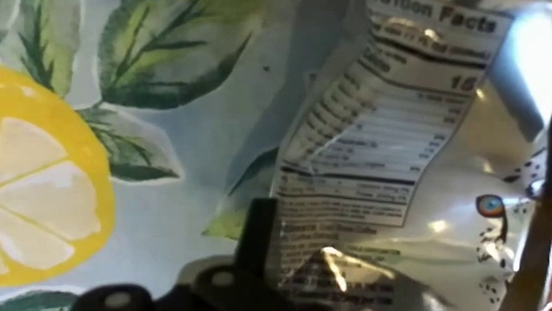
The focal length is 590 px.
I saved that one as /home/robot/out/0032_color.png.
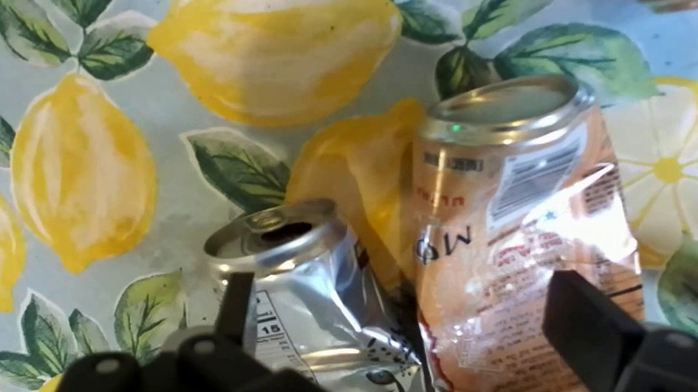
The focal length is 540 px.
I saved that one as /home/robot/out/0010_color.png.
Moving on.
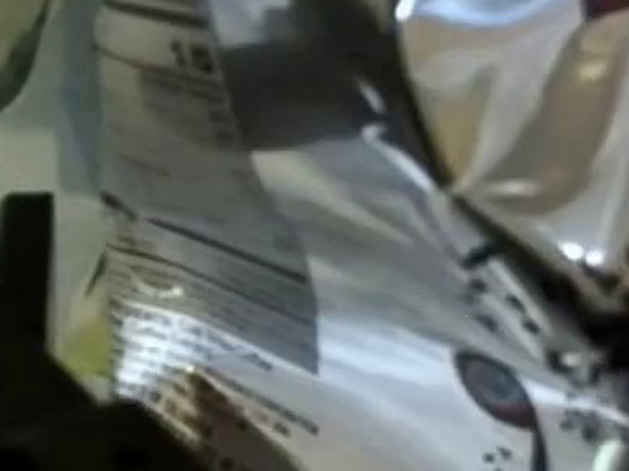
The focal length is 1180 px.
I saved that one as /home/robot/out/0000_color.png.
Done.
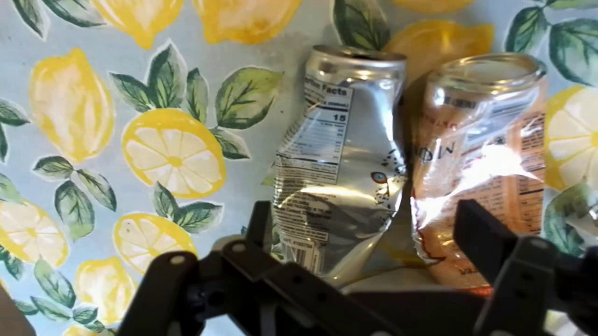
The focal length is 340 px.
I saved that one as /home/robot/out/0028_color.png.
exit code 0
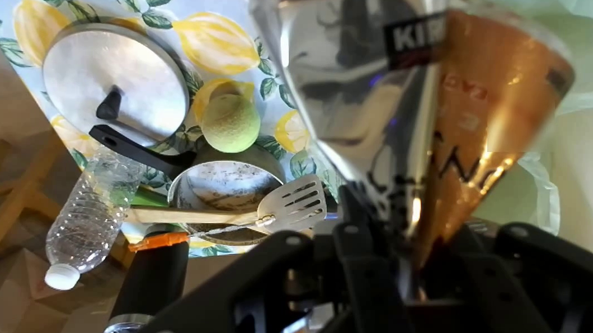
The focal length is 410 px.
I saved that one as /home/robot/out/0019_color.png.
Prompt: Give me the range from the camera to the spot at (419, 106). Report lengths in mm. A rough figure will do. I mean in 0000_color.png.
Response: About 138 millimetres

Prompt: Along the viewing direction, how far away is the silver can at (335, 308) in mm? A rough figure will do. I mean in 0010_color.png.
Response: About 196 millimetres

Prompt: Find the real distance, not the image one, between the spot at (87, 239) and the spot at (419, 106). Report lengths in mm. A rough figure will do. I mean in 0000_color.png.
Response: About 75 millimetres

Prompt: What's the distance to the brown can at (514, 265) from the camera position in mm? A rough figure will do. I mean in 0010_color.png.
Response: About 204 millimetres

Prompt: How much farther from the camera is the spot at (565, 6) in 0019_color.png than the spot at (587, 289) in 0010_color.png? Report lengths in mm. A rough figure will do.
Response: 95 millimetres

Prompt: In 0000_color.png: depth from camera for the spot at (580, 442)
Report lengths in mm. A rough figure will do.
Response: About 155 millimetres

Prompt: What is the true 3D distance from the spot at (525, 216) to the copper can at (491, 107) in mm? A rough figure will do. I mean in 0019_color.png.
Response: About 232 millimetres

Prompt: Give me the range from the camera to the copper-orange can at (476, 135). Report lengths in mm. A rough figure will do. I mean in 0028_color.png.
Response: About 190 millimetres

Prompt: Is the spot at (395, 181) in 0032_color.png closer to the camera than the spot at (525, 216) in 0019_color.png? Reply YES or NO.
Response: YES

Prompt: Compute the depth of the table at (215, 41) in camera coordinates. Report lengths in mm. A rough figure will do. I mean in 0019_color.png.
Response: About 443 millimetres

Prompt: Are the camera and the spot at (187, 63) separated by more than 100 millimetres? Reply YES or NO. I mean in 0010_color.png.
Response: YES

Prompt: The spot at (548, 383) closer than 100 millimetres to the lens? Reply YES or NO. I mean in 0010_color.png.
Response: NO

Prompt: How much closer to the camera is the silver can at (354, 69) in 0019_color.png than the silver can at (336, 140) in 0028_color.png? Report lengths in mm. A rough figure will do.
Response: 78 millimetres

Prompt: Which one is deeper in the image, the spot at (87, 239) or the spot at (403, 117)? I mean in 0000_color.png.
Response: The spot at (87, 239)

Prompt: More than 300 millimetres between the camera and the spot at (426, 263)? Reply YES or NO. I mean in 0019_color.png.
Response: NO

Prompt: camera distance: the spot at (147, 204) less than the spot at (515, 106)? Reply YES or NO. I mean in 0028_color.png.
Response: NO

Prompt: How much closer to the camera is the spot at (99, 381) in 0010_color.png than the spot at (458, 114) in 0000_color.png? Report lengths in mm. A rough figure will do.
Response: 41 millimetres

